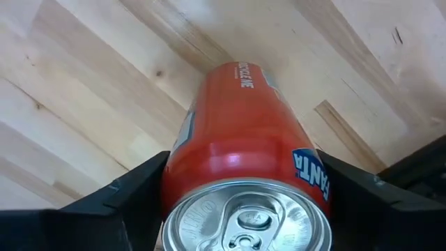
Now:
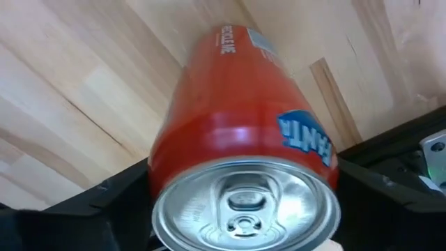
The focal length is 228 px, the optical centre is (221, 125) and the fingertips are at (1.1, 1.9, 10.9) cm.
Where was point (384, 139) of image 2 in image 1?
[411, 163]
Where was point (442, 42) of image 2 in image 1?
[438, 69]
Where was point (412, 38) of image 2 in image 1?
[406, 70]
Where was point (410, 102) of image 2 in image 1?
[426, 125]
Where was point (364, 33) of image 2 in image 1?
[357, 74]
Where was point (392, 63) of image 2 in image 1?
[394, 94]
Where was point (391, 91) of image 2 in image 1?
[401, 118]
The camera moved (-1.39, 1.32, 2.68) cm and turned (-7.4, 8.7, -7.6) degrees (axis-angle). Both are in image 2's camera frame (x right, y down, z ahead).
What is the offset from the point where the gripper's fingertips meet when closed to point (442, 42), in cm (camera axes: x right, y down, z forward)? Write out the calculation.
In image 1: (438, 69)
Lens distortion: small
With the camera's turn undone = (438, 69) rotated by (7.4, -8.7, 7.6) degrees = (392, 70)
Parallax in x = 392 - 442 = -50 px
Pixels from centre = 392 - 221 = 171 px
Depth = (focal length × move right - pixels from centre × move ahead) / parallax = (228 × (-1.39) - 171 × 2.68) / (-50) = (-316.92 - 458.28) / (-50) = -775.2 / (-50) = 15.5 cm
Right of the camera ≈ 15.3 cm
Down from the camera ≈ -5.7 cm
Offset = (right, down, depth) - fingertips = (15.3, -5.7, 15.5) - (1.1, 1.9, 10.9) = (14.2, -7.6, 4.6) cm
Is that point where the fingertips would close? no
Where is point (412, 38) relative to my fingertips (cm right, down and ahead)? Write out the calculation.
In image 1: (406, 70)
Lens distortion: small
With the camera's turn undone = (406, 70) rotated by (7.4, -8.7, 7.6) degrees = (366, 67)
Parallax in x = 366 - 412 = -46 px
Pixels from centre = 366 - 221 = 145 px
Depth = (focal length × move right - pixels from centre × move ahead) / parallax = (228 × (-1.39) - 145 × 2.68) / (-46) = (-316.92 - 388.6) / (-46) = -705.52 / (-46) = 15.3 cm
Right of the camera ≈ 13.0 cm
Down from the camera ≈ -5.9 cm
Offset = (right, down, depth) - fingertips = (13.0, -5.9, 15.3) - (1.1, 1.9, 10.9) = (11.9, -7.8, 4.4) cm
Is that point where the fingertips would close? no
